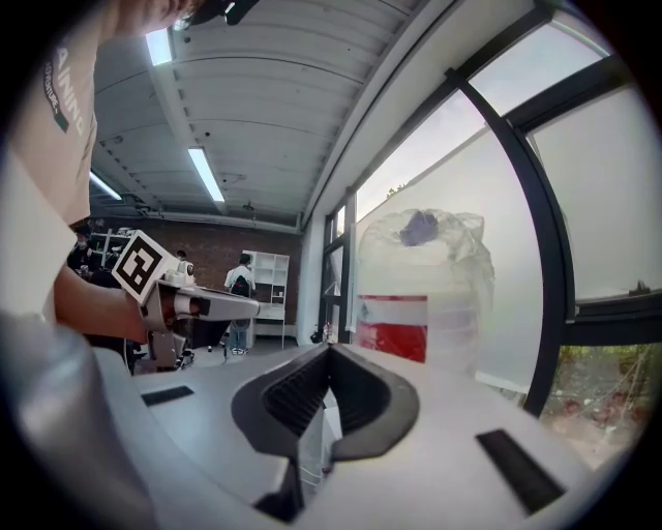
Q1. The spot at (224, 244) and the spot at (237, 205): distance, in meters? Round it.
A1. 0.91

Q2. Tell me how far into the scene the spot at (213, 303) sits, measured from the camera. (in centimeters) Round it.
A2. 17

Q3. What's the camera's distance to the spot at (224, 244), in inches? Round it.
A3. 118

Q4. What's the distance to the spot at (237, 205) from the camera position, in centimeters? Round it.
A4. 303

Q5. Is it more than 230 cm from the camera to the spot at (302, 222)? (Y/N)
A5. Y

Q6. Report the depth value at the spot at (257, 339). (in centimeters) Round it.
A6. 267

